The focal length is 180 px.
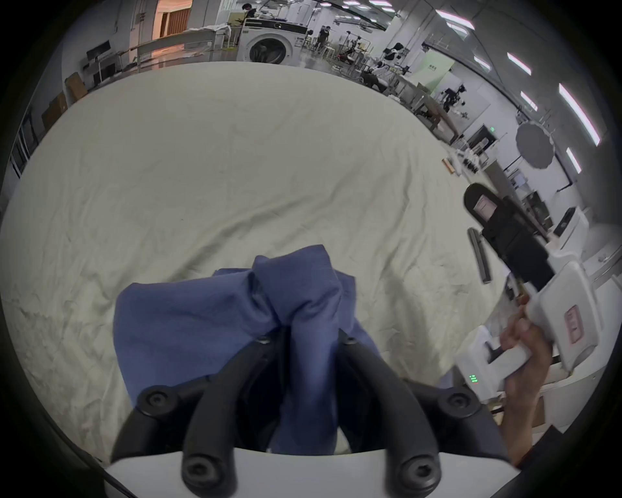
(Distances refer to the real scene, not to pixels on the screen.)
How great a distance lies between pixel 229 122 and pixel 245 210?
199 mm

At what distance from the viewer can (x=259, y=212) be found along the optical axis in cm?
20.6

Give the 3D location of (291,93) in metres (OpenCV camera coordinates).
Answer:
(-0.055, -0.419, 0.376)

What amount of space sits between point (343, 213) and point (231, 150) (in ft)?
0.614

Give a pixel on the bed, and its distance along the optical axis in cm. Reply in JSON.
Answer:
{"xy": [236, 169], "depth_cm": 21.7}

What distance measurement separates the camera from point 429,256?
0.288 metres

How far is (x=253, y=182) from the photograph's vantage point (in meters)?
0.219

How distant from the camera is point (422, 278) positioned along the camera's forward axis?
0.261 meters

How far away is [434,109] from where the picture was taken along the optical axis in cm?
133.9

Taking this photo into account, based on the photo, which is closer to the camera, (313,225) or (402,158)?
(313,225)

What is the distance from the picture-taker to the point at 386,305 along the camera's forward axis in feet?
0.717

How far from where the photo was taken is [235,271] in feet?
0.562

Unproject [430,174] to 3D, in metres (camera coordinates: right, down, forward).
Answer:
(0.352, -0.221, 0.440)

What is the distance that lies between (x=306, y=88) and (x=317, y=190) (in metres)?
0.461

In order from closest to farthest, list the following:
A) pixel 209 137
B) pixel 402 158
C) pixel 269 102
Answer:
1. pixel 209 137
2. pixel 269 102
3. pixel 402 158

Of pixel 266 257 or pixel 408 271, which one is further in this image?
pixel 408 271

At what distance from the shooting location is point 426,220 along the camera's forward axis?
327 millimetres

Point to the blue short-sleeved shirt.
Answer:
(208, 317)

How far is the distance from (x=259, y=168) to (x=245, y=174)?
0.025m
